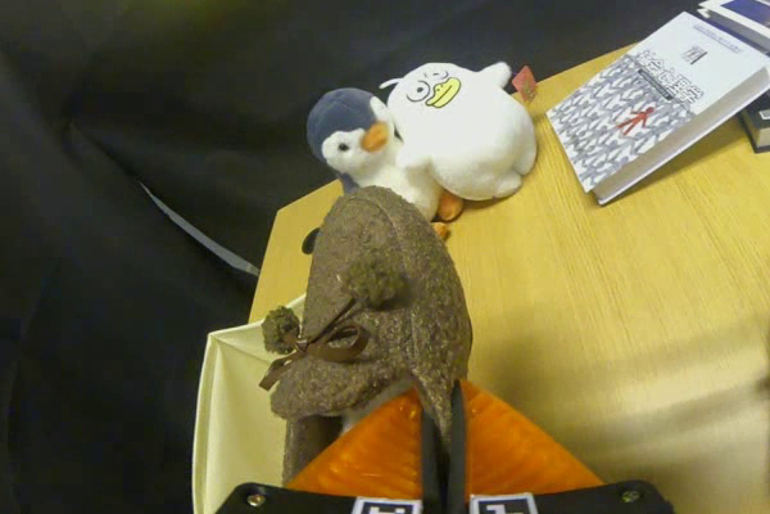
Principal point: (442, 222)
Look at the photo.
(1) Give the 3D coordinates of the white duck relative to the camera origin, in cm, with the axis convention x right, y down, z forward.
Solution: (2.5, -11.7, 44.7)
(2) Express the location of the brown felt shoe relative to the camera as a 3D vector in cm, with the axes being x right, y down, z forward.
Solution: (-2.3, 3.6, 14.7)
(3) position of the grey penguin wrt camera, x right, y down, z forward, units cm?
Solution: (-9.5, -9.6, 42.9)
